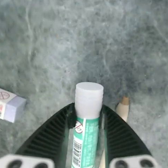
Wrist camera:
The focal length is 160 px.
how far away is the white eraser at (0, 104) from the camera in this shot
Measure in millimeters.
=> ~126 mm
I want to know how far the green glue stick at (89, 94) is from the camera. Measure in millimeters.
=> ~108 mm
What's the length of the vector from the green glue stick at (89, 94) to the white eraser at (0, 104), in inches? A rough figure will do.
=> ~3 in
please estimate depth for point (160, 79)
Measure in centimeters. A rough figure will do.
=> ~12 cm
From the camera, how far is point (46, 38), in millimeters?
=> ~120 mm
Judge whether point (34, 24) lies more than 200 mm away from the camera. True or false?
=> False
